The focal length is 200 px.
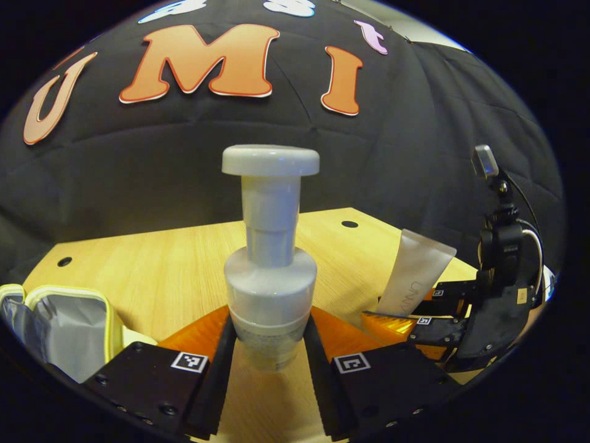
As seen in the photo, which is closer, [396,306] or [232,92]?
[396,306]

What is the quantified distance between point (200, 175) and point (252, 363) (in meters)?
0.482

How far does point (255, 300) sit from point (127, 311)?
12.46 inches

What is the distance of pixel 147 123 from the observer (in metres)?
0.316

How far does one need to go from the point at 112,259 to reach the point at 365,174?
901mm

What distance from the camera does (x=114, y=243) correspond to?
0.377 m

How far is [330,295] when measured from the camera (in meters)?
0.325

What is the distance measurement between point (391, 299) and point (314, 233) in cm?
37.2

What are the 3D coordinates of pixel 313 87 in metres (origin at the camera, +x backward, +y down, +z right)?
(-0.463, -0.455, 0.073)

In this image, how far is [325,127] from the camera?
55.4 centimetres

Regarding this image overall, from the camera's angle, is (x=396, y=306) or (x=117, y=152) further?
(x=117, y=152)

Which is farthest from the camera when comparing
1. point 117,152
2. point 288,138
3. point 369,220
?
point 369,220

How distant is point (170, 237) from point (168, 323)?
12.62 inches

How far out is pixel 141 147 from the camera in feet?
1.118

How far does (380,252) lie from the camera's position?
478 mm

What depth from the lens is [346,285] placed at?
354 millimetres

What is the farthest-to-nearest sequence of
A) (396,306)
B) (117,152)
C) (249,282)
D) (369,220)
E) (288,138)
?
1. (369,220)
2. (288,138)
3. (117,152)
4. (396,306)
5. (249,282)

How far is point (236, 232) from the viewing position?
52.5 centimetres

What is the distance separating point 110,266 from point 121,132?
37.1cm

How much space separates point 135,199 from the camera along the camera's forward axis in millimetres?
395

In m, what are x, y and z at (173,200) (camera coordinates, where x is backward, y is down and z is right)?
(-0.458, -0.066, -0.327)

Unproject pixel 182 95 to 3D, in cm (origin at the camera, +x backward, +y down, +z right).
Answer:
(-32.2, -35.0, -25.5)
